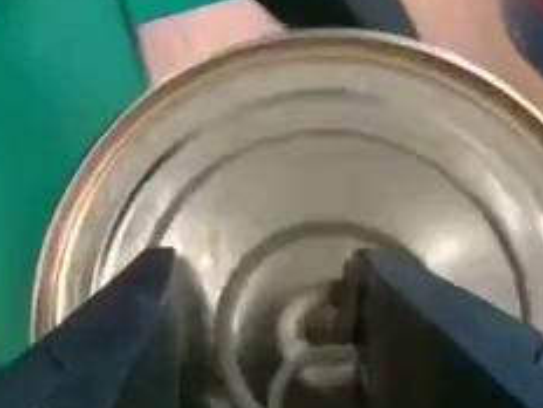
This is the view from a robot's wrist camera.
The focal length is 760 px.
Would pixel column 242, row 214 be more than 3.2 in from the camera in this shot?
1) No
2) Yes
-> 2
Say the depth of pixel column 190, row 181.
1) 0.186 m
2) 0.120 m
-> 2
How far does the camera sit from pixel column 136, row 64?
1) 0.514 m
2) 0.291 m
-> 2
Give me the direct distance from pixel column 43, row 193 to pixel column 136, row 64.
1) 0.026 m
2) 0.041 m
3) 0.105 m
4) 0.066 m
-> 4
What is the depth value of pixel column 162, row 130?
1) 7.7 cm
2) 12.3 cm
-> 2
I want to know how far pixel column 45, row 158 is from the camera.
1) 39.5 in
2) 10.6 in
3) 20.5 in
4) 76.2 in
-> 2
